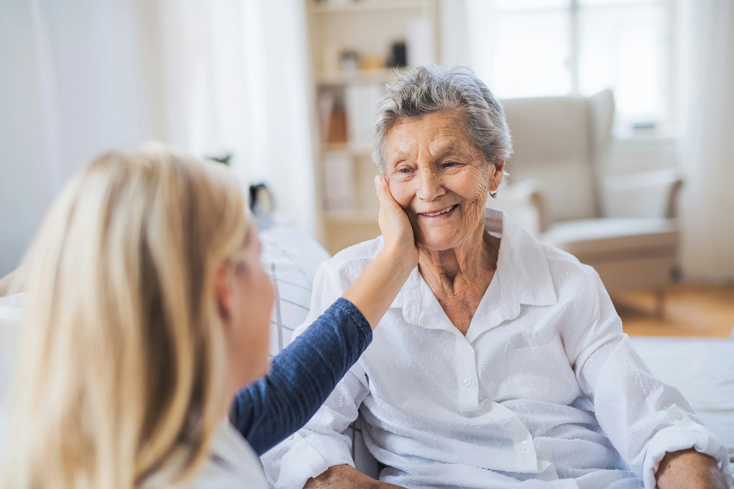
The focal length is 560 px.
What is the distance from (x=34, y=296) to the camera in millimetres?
540

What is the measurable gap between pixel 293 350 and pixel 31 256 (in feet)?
1.33

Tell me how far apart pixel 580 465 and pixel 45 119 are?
1789mm

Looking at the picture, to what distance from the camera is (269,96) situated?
368 centimetres

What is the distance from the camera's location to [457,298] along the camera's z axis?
1.22 m

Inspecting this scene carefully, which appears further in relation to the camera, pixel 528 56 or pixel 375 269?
pixel 528 56

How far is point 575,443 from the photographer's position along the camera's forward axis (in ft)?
3.53

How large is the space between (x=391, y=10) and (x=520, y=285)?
340 centimetres

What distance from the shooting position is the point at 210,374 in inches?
21.7

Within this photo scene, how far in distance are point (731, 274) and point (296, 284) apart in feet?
12.4

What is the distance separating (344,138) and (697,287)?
8.99 ft

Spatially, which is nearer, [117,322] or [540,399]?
[117,322]

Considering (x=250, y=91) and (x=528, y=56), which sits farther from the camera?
(x=528, y=56)

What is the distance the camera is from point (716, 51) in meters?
3.79

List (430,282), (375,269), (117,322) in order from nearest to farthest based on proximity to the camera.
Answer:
(117,322), (375,269), (430,282)

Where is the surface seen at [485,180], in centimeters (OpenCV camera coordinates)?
(26, -14, 123)

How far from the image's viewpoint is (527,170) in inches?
146

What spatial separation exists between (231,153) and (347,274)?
81.9 inches

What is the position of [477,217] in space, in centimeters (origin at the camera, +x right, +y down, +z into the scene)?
(24, -6, 120)

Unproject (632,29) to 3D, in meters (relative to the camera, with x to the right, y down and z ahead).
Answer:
(1.96, -1.59, 4.12)

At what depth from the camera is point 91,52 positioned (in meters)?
2.15

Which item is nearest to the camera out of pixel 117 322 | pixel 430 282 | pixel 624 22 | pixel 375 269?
pixel 117 322

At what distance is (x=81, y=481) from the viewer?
526mm
